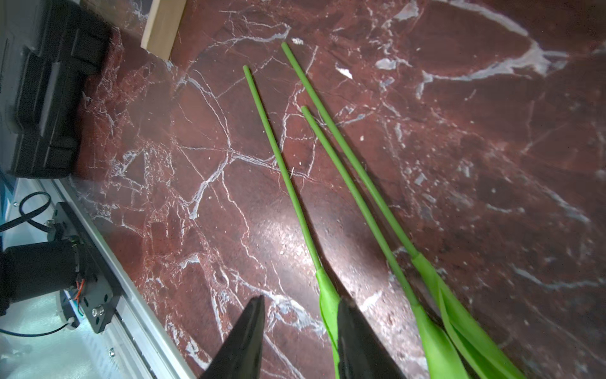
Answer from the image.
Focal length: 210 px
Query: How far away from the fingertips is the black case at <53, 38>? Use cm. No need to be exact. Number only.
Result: 40
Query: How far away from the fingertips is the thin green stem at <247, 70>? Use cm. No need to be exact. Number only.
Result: 18
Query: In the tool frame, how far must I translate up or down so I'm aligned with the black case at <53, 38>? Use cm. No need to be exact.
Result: 12 up
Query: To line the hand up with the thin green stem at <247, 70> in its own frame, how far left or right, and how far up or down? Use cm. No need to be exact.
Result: 5 to the left, 9 up
